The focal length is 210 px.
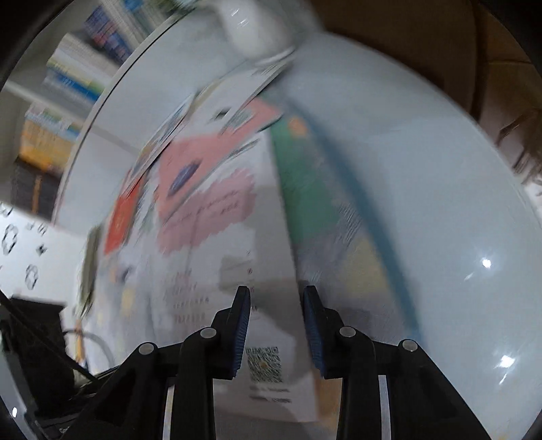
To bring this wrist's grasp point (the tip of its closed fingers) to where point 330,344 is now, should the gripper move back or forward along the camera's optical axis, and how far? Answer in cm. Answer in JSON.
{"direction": "back", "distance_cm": 5.7}

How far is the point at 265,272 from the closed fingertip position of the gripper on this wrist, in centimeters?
1.5

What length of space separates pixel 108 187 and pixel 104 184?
17 millimetres

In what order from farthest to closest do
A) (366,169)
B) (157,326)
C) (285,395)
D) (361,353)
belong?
(157,326), (366,169), (285,395), (361,353)

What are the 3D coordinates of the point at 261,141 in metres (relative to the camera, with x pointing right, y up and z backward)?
(-0.009, 0.081, -0.166)

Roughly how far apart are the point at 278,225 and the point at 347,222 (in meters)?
0.044

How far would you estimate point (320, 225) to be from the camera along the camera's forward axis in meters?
0.127

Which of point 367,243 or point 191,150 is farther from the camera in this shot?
point 191,150

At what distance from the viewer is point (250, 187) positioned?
0.156 meters

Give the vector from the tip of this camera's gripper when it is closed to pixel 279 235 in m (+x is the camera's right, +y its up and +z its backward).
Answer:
(0.004, 0.037, -0.003)

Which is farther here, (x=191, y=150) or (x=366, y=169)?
(x=191, y=150)

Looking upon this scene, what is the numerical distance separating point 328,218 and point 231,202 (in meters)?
0.077

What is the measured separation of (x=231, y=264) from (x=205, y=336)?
0.241 ft

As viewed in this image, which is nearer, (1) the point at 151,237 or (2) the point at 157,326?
(2) the point at 157,326

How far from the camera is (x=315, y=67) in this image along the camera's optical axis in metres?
0.188

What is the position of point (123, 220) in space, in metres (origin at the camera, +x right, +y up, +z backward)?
(-0.280, 0.030, -0.319)

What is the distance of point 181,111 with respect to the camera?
1.078 ft

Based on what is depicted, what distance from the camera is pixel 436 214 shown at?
98 mm

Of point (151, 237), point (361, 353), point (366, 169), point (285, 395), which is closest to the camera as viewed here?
point (361, 353)

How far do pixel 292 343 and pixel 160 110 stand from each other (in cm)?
47.5

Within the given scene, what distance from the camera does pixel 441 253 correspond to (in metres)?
0.091

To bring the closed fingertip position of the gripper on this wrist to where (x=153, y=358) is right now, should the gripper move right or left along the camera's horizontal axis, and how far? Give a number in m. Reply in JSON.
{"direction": "left", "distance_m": 0.047}

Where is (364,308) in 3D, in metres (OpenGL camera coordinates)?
(0.051, -0.040, -0.102)

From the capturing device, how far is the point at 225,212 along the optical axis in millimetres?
161

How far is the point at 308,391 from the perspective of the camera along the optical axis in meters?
0.097

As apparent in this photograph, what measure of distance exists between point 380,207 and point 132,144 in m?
0.522

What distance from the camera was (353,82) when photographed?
157 mm
